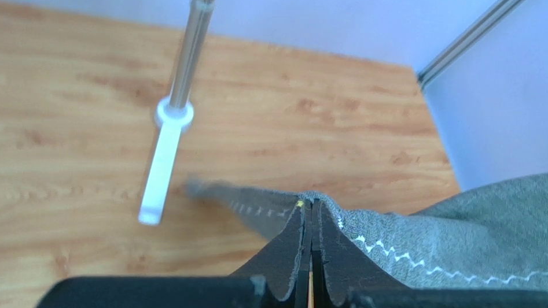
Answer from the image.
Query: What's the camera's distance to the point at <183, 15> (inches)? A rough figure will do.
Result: about 28 inches
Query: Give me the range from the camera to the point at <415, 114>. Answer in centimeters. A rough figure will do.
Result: about 89 centimeters
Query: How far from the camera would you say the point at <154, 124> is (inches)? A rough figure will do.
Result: about 24 inches
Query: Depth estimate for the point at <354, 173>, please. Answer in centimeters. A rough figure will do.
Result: about 73 centimeters
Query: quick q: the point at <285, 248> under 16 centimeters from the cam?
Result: yes
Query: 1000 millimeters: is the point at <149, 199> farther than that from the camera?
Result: no
